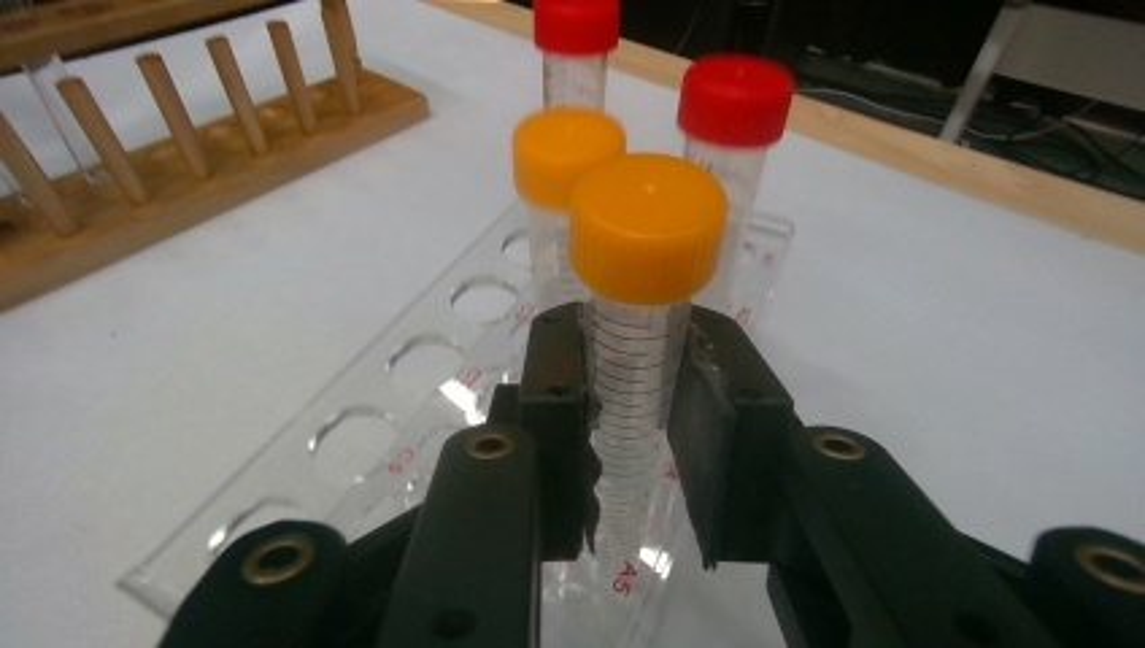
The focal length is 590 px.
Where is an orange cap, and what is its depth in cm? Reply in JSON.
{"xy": [649, 201], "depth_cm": 6.3}
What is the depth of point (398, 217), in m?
0.293
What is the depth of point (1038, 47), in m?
1.278
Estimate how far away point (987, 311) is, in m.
0.246
